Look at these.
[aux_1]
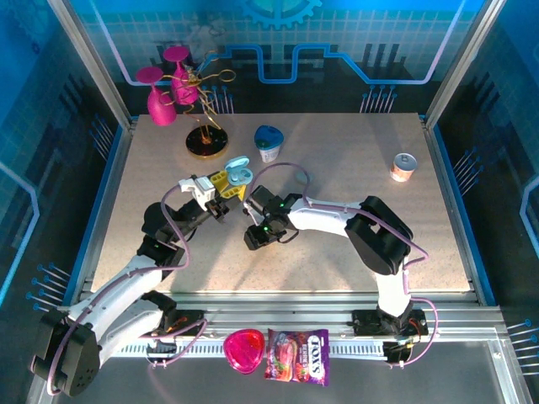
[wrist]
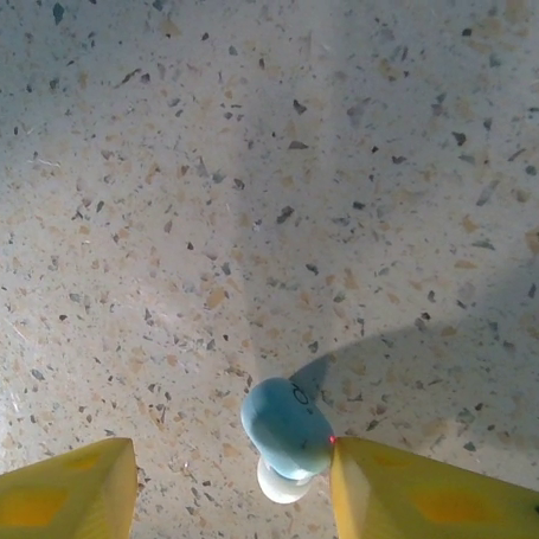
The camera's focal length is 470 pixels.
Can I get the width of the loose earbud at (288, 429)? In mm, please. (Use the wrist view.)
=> About 16 millimetres.
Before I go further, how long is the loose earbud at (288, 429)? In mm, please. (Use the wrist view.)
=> About 27 millimetres.
